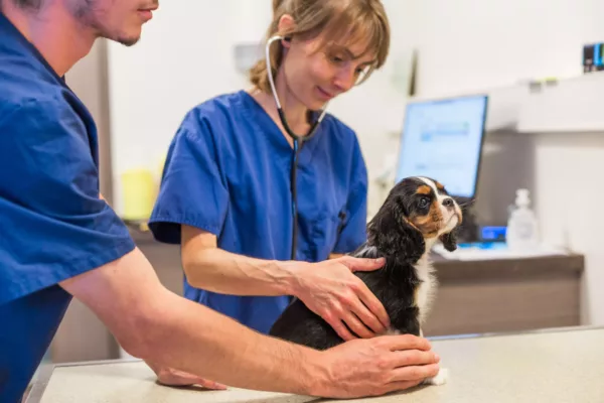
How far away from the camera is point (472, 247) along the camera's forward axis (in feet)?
6.66

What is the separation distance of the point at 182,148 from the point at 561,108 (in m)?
1.13

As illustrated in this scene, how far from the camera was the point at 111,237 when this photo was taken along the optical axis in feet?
2.40

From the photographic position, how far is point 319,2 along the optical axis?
127 centimetres

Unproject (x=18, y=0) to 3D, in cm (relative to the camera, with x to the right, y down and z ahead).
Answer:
(-32, -23, 76)

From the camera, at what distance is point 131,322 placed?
2.47ft

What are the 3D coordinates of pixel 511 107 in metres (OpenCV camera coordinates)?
(0.67, -0.30, 2.13)

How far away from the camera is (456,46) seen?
2.66 meters

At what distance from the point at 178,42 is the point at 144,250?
1259 millimetres

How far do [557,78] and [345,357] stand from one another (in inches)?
51.1

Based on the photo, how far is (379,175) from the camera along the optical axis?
2.94 meters

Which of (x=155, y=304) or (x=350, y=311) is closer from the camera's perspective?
(x=155, y=304)

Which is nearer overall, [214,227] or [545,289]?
[214,227]

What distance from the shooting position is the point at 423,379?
1019 mm

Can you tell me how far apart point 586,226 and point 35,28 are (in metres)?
1.53

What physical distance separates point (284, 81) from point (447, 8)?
5.17 ft

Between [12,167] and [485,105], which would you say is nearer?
[12,167]

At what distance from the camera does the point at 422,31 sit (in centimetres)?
300

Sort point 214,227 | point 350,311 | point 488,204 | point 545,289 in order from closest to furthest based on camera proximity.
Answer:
1. point 350,311
2. point 214,227
3. point 545,289
4. point 488,204

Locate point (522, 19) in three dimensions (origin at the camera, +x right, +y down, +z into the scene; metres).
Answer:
(0.71, -0.59, 2.14)

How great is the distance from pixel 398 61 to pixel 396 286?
2.33m

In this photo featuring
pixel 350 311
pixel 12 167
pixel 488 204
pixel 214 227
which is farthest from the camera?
pixel 488 204

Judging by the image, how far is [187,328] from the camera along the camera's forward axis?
2.59 ft
